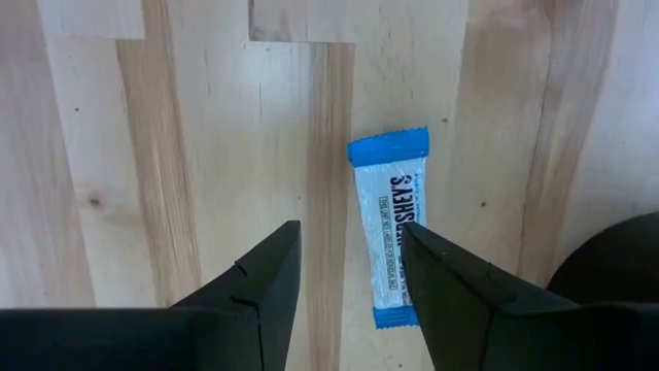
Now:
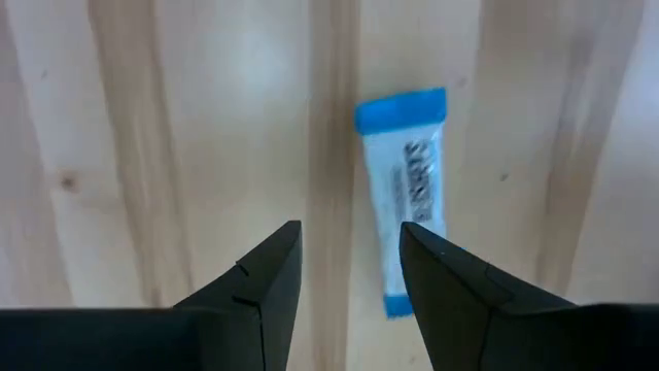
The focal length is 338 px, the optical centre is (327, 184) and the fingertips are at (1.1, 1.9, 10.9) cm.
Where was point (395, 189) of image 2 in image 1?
[382, 214]
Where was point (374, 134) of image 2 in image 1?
[364, 166]
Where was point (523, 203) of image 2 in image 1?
[501, 229]
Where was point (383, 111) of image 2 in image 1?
[373, 147]
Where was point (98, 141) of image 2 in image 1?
[121, 166]
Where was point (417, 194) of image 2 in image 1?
[402, 219]
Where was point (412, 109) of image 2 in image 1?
[398, 146]
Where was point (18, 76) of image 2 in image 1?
[53, 110]
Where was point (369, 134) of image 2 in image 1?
[360, 166]
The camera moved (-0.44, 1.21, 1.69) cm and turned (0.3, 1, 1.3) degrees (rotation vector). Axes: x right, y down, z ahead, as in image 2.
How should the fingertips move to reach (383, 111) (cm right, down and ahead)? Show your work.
In image 1: (373, 147)
Lens distortion: small
With the camera's turn undone = (373, 147) rotated by (-0.3, -1, -1.3) degrees = (366, 148)
Disparity in y = 148 - 111 = 37 px
Pixels from centre = 148 - 184 = -36 px
Depth = (focal length * move down - pixels from centre * move ahead) / disparity = (338 * 1.21 - (-36) * 1.69) / 37 = (408.98 - (-60.84)) / 37 = 469.82 / 37 = 12.7 cm
Right of the camera = (x - centre x) * depth / focal length = (383 - 327) * 12.7 / 338 = 2.1 cm
Down from the camera = (y - centre y) * depth / focal length = (111 - 184) * 12.7 / 338 = -2.7 cm
From the fingertips = (right, down, depth) - fingertips = (2.1, -2.7, 12.7) - (1.1, 1.9, 10.9) = (1.0, -4.6, 1.8) cm
Would closing now pinch that exact spot? no
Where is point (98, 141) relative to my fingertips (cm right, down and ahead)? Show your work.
In image 1: (121, 166)
Lens distortion: small
With the camera's turn undone = (121, 166) rotated by (-0.3, -1, -1.3) degrees = (113, 172)
Disparity in y = 172 - 141 = 31 px
Pixels from centre = 172 - 184 = -12 px
Depth = (focal length * move down - pixels from centre * move ahead) / disparity = (338 * 1.21 - (-12) * 1.69) / 31 = (408.98 - (-20.28)) / 31 = 429.26 / 31 = 13.8 cm
Right of the camera: about -9.5 cm
Down from the camera: about -1.8 cm
From the fingertips = (right, down, depth) - fingertips = (-9.5, -1.8, 13.8) - (1.1, 1.9, 10.9) = (-10.6, -3.7, 2.9) cm
Would closing now pinch that exact spot? no
